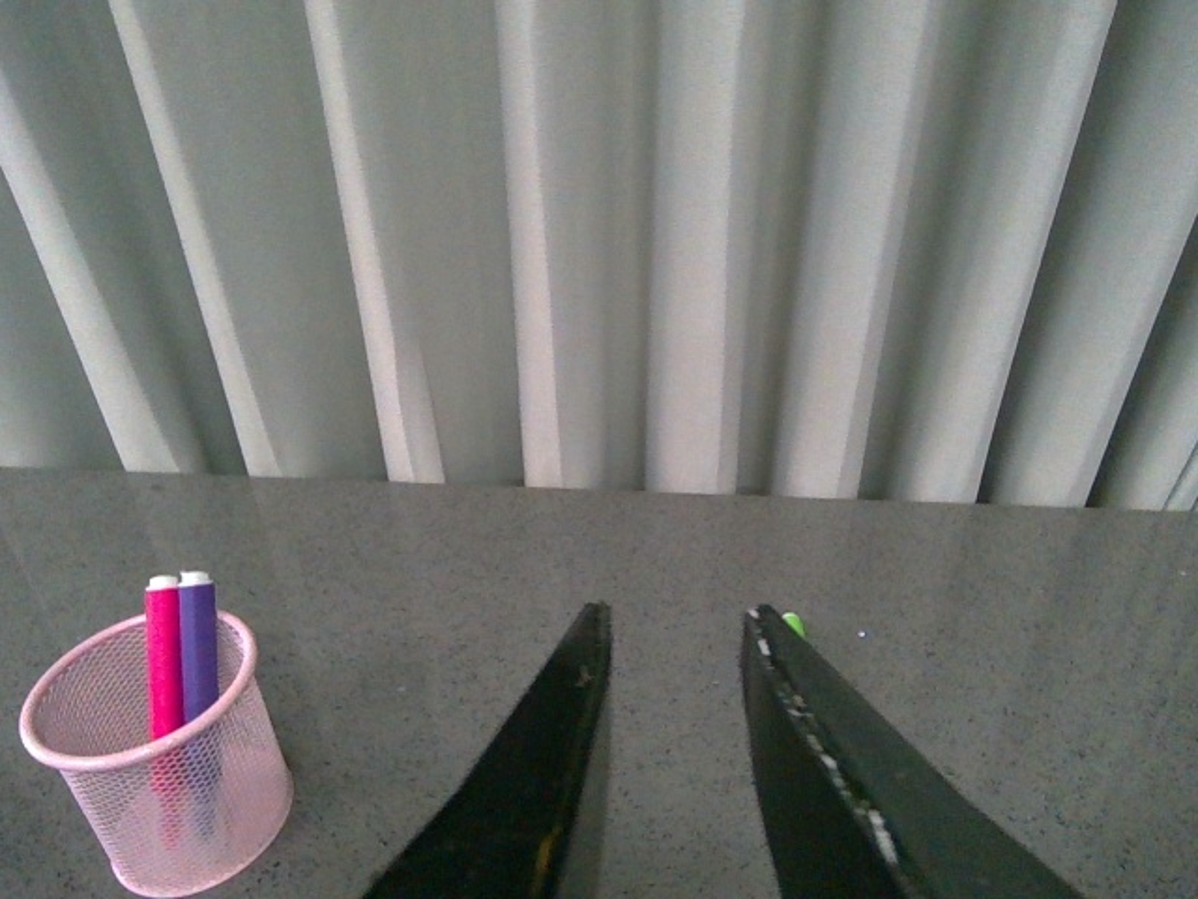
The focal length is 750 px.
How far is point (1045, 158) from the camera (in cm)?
48.0
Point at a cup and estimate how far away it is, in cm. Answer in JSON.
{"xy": [161, 761], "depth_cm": 29.3}
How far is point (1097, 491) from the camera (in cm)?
64.4
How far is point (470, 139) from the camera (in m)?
0.548
